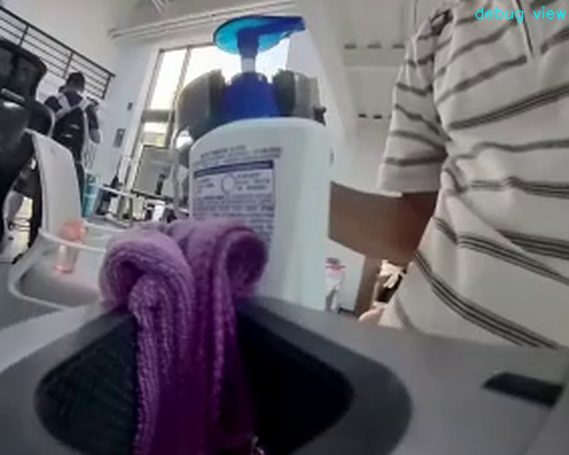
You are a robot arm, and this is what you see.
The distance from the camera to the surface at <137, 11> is 17 feet.
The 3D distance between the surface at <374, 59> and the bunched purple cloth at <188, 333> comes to 12 feet.
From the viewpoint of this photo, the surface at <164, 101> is 19 feet away.
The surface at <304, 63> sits 16 feet from the camera.
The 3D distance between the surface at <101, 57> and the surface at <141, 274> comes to 25 feet.
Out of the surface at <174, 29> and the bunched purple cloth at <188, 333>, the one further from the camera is the surface at <174, 29>.
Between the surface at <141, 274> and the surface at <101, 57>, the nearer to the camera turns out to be the surface at <141, 274>.
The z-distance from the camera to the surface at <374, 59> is 10 feet.
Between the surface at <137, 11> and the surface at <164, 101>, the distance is 8 feet.
